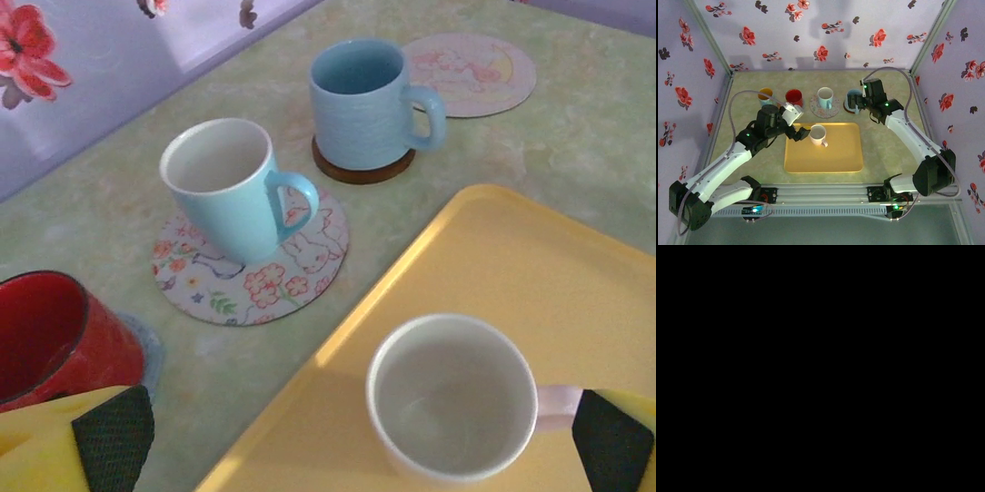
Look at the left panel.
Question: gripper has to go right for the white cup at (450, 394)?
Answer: Yes

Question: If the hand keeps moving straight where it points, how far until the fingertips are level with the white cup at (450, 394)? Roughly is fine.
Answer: Close to 14cm.

